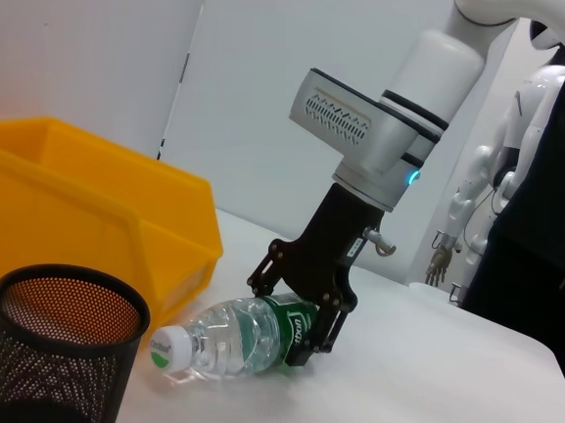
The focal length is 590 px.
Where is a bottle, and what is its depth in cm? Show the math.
Location: (233, 336)
Endpoints: (230, 300), (238, 375)
Apparent span = sqrt((238 - 230)^2 + (375 - 300)^2) = 75 px
Real span: about 5.6 cm
Distance = focal length * real span / apparent span = 590 * 5.6 / 75 = 44.1 cm
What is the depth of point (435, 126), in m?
0.45
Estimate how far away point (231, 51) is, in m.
0.84
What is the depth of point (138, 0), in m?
0.67
